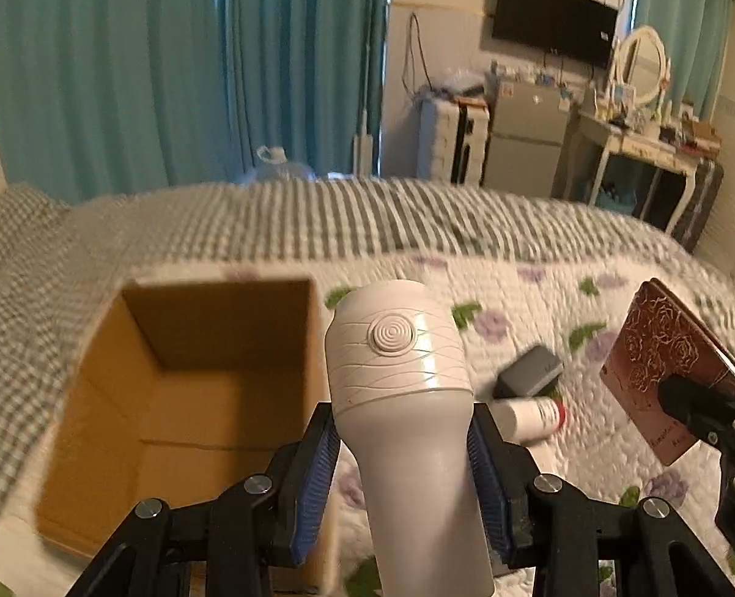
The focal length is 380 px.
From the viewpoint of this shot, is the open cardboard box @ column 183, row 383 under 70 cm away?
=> yes
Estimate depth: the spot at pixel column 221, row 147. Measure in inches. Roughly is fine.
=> 76 in
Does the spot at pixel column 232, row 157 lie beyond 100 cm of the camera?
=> yes
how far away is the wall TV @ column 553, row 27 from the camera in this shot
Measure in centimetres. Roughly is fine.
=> 146 cm
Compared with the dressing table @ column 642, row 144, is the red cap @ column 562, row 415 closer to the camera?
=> yes
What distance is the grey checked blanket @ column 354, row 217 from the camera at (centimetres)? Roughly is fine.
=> 49 cm
